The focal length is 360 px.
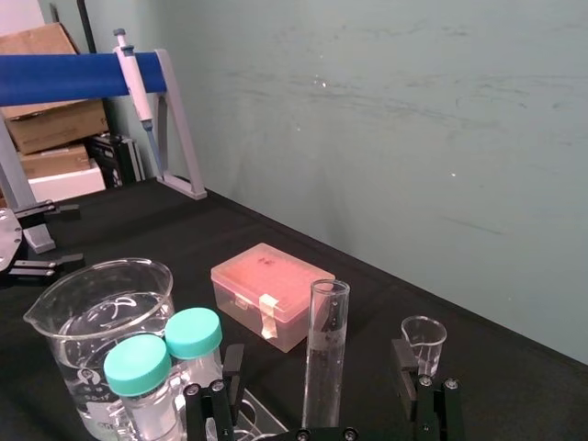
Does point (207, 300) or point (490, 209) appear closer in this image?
point (207, 300)

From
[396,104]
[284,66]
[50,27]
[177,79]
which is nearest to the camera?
[396,104]

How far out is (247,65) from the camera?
38.25 inches

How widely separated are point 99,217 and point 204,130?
65.9cm

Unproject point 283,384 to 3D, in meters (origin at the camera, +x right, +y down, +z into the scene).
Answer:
(-0.013, 0.147, 0.335)

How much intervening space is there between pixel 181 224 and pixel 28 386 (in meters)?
0.33

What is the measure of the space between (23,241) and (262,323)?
0.25m

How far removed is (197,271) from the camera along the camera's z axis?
0.50 meters

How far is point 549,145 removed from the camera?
544 millimetres

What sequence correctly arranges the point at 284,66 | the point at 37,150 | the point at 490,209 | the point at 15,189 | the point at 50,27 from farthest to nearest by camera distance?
the point at 37,150, the point at 50,27, the point at 284,66, the point at 490,209, the point at 15,189

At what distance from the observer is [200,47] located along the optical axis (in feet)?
3.60

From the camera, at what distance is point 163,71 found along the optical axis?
26.00 inches

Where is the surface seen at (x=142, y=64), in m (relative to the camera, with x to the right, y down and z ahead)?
(-0.274, -0.287, 0.636)

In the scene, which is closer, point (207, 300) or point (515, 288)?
point (207, 300)

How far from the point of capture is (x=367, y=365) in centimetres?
35.3

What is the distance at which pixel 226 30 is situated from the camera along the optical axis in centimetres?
98.3

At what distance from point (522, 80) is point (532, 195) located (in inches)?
7.09

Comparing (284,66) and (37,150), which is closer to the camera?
(284,66)

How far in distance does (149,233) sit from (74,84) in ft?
0.85

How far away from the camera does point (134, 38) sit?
1.38 meters

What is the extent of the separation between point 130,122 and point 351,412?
1740 millimetres

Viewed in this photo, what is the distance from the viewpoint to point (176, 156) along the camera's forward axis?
1.46 m

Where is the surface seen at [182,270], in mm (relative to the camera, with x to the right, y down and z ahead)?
(-161, 62, 505)
